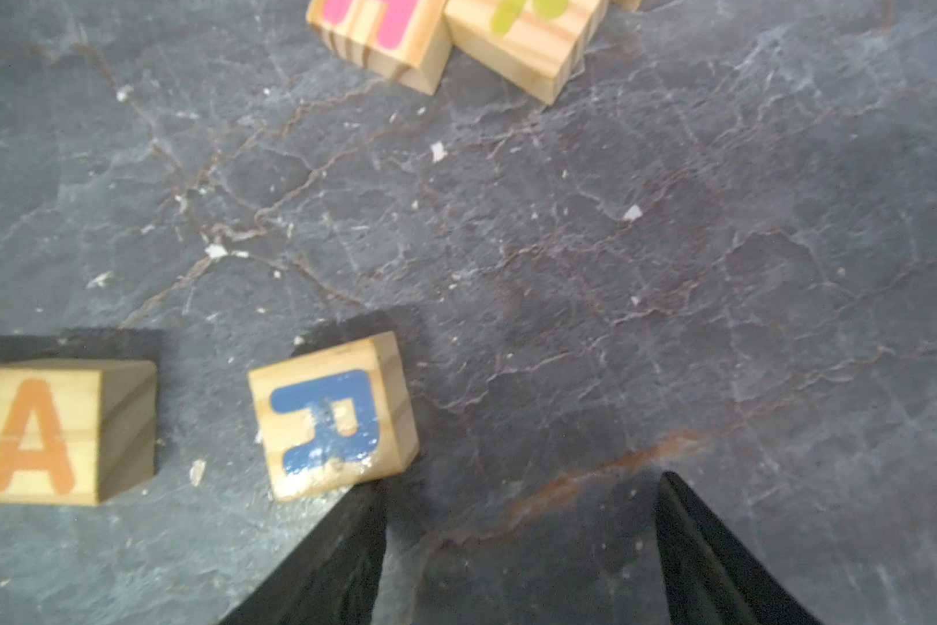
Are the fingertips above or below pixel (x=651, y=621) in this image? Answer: above
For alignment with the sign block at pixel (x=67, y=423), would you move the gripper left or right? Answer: left
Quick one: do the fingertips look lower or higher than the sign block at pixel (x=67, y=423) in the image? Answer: lower
